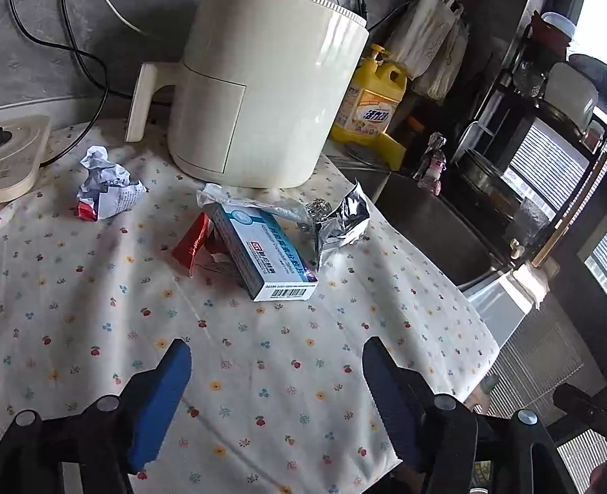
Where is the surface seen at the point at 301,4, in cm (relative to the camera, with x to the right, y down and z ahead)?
(0.5, -24.2, 23.7)

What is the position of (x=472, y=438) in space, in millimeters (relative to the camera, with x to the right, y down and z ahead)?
(43, 45, 56)

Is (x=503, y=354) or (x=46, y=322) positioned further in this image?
(x=503, y=354)

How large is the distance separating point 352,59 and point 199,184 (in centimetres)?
24.2

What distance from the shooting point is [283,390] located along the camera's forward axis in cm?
20.8

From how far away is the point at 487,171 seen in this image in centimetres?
60.2

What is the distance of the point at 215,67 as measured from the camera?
273mm

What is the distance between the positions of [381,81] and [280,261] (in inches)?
20.71

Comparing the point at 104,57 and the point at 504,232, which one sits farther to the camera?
the point at 504,232

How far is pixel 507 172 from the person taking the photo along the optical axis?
0.776 m

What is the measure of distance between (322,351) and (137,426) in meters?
0.200

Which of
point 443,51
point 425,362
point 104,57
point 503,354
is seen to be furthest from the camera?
point 503,354

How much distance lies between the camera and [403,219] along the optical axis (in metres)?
0.714

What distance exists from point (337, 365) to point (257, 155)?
0.810 feet

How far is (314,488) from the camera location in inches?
6.17

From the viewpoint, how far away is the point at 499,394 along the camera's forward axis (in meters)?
0.787

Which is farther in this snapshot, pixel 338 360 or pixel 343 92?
pixel 343 92

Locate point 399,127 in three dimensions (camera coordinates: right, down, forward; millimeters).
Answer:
(261, -322, 757)

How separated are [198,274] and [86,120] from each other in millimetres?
372

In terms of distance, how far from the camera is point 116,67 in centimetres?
36.7

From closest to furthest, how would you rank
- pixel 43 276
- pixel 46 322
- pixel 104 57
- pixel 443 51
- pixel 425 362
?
pixel 46 322, pixel 43 276, pixel 425 362, pixel 104 57, pixel 443 51

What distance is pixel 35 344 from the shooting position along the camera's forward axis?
0.149m

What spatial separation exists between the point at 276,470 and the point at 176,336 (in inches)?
4.76
